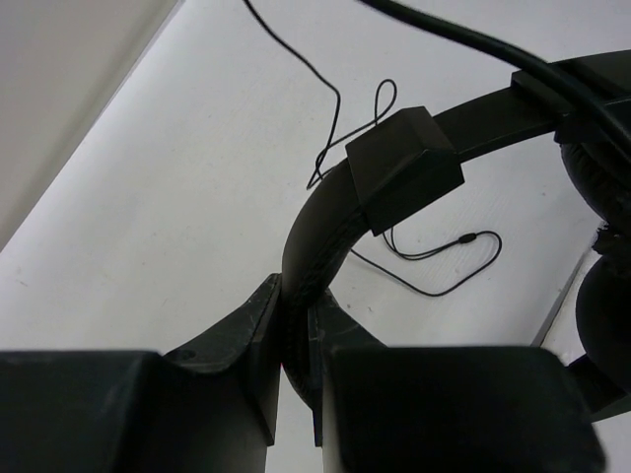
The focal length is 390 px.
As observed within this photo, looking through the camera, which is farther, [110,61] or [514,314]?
[110,61]

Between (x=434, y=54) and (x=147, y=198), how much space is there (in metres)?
0.468

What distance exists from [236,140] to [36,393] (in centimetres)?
56.5

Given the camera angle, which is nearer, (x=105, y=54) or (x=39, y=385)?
(x=39, y=385)

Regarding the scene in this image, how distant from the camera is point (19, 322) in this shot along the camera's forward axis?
1.819 feet

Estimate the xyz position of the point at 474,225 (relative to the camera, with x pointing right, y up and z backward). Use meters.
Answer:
(0.203, 0.022, -0.498)

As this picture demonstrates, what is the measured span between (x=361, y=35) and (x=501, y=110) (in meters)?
0.550

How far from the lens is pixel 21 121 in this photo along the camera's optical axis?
0.527m

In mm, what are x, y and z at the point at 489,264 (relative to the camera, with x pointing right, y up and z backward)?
(217, -28, -486)

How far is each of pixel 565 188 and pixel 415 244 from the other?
0.205 metres

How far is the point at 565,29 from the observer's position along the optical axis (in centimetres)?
53.2

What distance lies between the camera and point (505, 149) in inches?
20.14

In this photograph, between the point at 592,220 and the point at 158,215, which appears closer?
the point at 592,220

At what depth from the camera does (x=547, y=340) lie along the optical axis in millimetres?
458

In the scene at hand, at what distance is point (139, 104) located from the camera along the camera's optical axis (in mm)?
601

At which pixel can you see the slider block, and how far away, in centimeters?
(404, 168), 9.0 centimeters

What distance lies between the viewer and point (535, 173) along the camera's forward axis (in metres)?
0.500

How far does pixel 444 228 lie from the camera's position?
1.648ft

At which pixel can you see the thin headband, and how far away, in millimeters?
(320, 222), 105 millimeters
